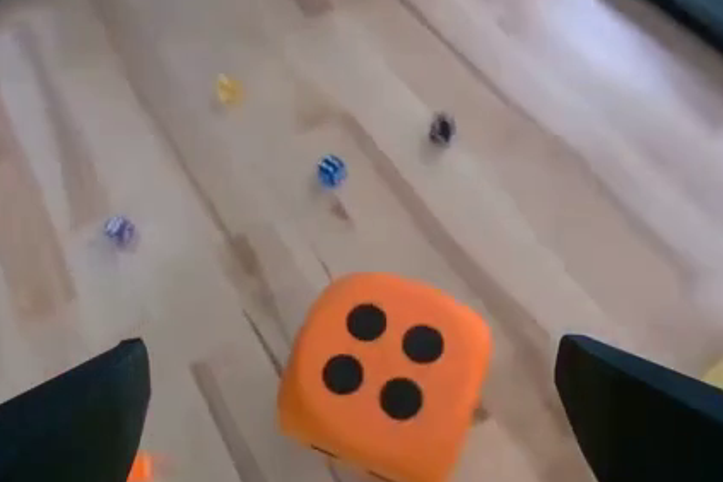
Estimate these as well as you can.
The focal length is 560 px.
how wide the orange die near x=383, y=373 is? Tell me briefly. 8 cm
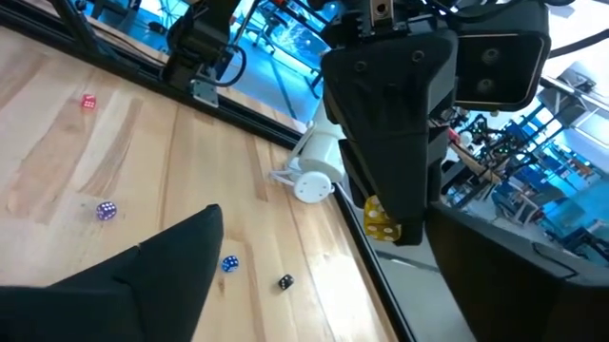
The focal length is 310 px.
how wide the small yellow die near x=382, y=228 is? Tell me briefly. 1 cm
